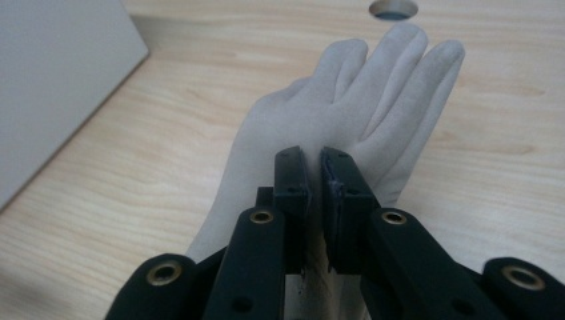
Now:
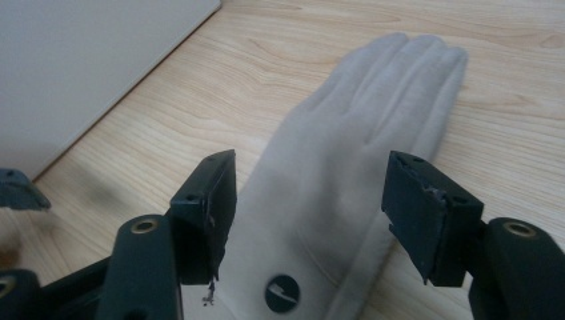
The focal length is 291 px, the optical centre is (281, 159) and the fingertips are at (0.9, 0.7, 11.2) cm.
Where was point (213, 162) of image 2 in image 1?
[206, 265]
